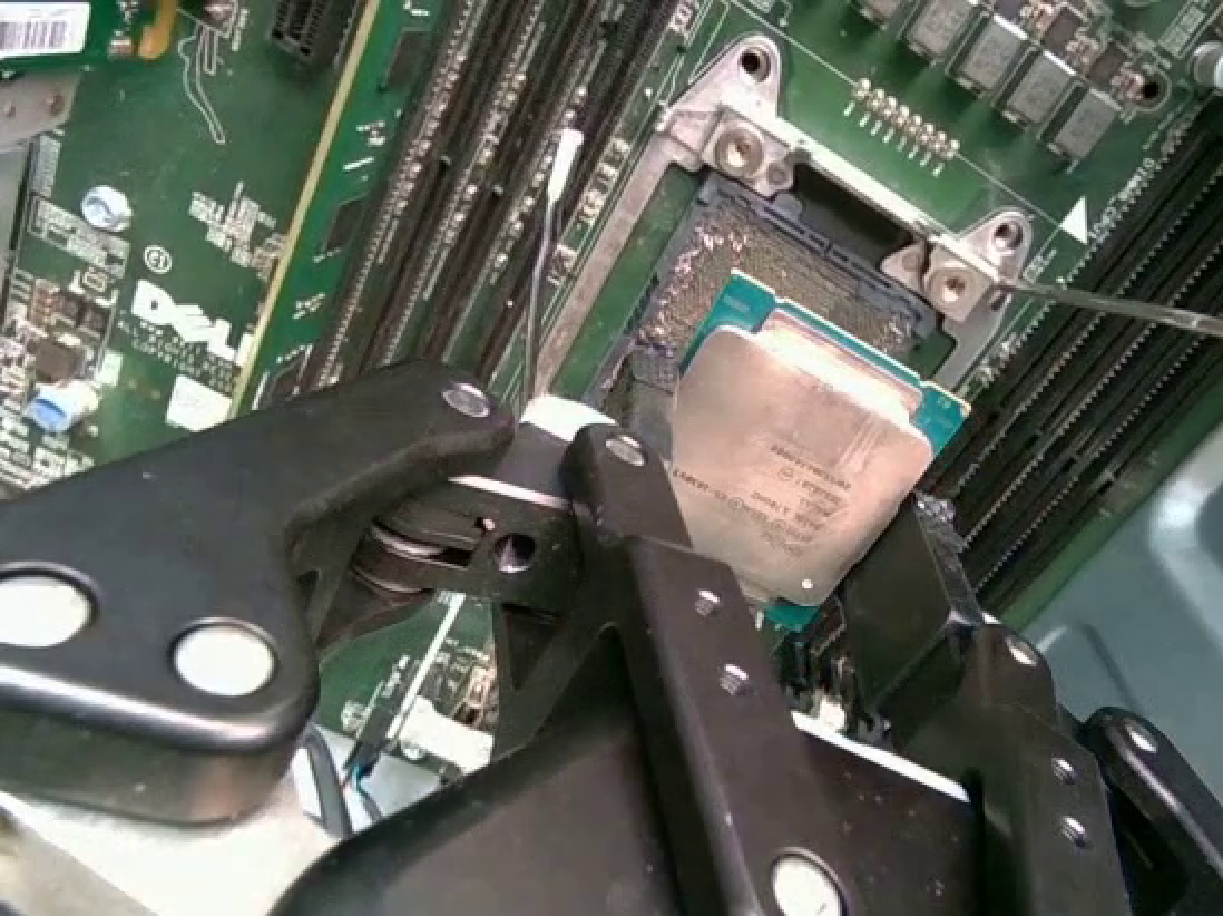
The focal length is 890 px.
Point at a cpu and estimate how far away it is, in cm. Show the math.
Position in the image: (809, 469)
Endpoints: (676, 382), (890, 520)
Span in the image = sqrt((890 - 676)^2 + (520 - 382)^2) = 255 px
Real span ≈ 4.2 cm
Distance from the camera = focal length * real span / span in the image = 890 * 4.2 / 255 = 14.7 cm
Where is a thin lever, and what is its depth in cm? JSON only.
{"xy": [1159, 310], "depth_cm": 12.3}
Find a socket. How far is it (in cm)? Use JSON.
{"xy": [718, 250], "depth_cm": 16.5}
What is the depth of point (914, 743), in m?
0.118
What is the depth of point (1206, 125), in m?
0.153
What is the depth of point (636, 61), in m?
0.151
